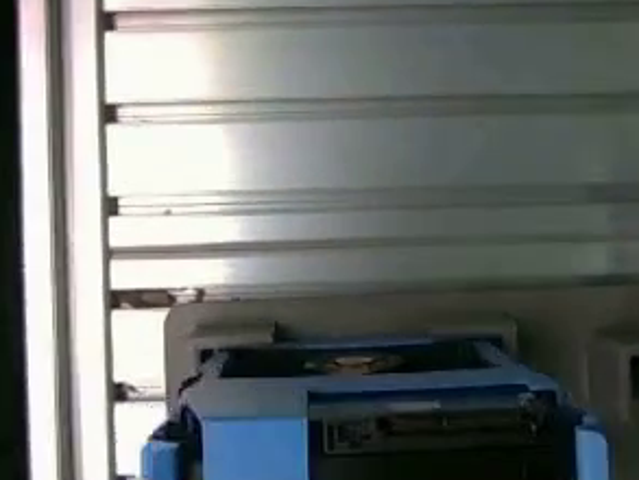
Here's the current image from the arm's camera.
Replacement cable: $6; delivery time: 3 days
How far off is the point seen at (371, 428) from whoever took this picture? A rough figure will do. Tell me briefly.
Answer:
Approximately 219 mm.
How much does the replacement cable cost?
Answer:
$6
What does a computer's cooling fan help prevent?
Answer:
It helps prevent the computer's parts from overheating.
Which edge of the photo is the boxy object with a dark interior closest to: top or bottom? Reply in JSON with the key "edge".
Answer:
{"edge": "bottom"}
Are the camera and the point at (121, 450) separated by more than 600 mm?
Answer:
no
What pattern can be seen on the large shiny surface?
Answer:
Horizontal ridges or bands
Quick sanity check: the point at (123, 1) more than 240 mm out from the camera?
Answer:
yes
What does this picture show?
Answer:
A shiny silver-grey surface with horizontal ridges fills most of the view, with a blue and dark boxy object in front of it at the bottom.
